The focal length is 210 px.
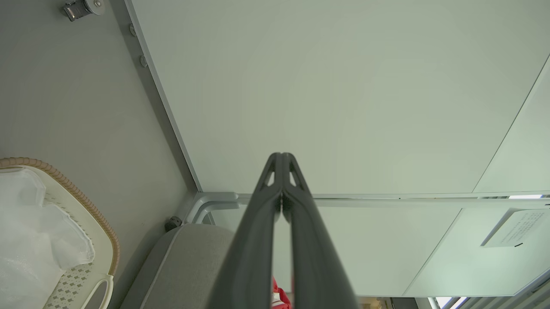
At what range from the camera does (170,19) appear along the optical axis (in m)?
0.545

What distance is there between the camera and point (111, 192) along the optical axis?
0.564 m

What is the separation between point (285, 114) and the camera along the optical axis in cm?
68.8

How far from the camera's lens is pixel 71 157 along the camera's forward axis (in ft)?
1.504

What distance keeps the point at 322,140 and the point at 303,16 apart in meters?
0.388

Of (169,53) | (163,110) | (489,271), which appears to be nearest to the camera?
(169,53)

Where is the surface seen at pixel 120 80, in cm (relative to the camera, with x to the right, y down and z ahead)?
(-44.8, -19.5, 59.5)

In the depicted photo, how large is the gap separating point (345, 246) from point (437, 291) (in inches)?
35.37

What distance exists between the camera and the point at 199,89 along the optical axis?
0.656 metres

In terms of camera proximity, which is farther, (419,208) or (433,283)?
(433,283)

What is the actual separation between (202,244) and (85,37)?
641 millimetres

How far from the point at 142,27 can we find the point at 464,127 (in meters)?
1.017

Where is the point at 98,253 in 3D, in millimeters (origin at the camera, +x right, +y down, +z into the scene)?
(-351, 214, 400)

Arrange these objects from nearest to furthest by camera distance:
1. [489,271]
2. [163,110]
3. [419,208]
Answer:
1. [163,110]
2. [419,208]
3. [489,271]

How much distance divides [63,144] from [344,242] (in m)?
1.165

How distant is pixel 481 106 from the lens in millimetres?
602

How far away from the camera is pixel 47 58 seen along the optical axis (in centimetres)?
40.7

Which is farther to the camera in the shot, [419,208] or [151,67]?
[419,208]

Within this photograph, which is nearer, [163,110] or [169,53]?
[169,53]

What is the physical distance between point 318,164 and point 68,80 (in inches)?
29.71

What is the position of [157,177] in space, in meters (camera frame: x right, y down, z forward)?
(-0.425, 0.111, 0.750)

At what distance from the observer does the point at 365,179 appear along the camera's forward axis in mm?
830

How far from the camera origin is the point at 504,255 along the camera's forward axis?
1.067 metres
